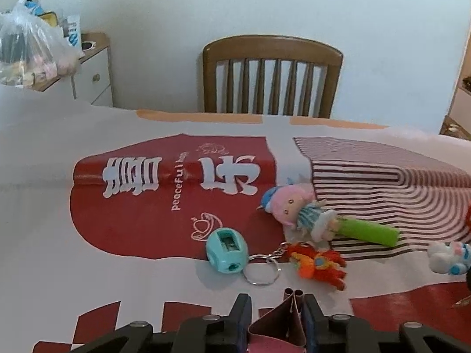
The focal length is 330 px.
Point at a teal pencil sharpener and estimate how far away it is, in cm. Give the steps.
Location: (226, 249)
Edge pixels: (206, 251), (248, 251)
Span in the image = 248 - 206 = 42 px
Real span: about 3.2 cm
Depth = focal length * real span / span in the image = 330 * 3.2 / 42 = 25.1 cm
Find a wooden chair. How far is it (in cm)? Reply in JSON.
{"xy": [272, 78], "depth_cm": 104.5}
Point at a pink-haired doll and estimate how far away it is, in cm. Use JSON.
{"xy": [301, 212], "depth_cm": 27.8}
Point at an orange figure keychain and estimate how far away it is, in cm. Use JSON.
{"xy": [318, 265], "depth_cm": 24.7}
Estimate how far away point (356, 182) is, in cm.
35.1
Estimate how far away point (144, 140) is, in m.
0.389
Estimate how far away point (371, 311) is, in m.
0.232
